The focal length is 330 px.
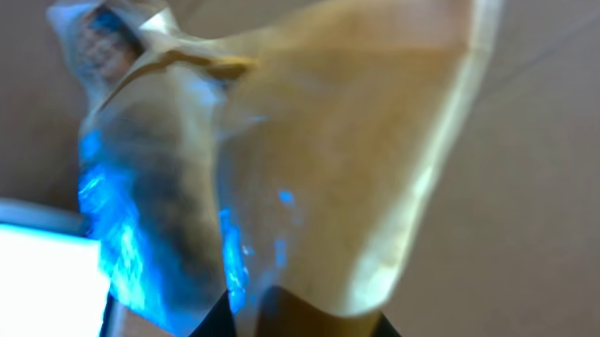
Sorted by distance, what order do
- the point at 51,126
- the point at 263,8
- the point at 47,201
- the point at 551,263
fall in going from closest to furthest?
1. the point at 263,8
2. the point at 51,126
3. the point at 47,201
4. the point at 551,263

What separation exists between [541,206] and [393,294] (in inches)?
5.50

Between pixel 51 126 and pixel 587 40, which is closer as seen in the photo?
pixel 587 40

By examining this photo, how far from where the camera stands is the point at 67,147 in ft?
0.668

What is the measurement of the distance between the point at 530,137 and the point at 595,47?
56 mm

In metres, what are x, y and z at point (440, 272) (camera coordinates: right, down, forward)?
(0.121, 0.090, 0.281)

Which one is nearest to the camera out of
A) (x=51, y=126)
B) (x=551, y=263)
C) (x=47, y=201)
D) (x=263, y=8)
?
(x=263, y=8)

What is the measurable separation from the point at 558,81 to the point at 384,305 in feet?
0.743

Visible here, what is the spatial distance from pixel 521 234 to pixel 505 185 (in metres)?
0.058

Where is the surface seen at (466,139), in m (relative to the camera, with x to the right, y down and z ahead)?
(0.104, -0.018, 0.204)

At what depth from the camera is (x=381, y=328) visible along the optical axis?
2.40 inches

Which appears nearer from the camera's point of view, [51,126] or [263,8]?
[263,8]

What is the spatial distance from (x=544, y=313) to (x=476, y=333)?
2.65 inches

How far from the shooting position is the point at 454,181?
0.223m

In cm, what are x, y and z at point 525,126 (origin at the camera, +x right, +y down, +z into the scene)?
(13.8, -2.6, 19.8)

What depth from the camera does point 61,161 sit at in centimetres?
20.9

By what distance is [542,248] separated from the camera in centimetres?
26.3

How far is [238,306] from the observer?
0.070 meters

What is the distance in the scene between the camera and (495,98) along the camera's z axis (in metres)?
0.188

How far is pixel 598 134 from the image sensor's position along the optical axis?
0.657 feet

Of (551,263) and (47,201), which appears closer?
(47,201)

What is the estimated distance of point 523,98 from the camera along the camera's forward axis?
0.612ft

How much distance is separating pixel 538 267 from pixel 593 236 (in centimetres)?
4.7
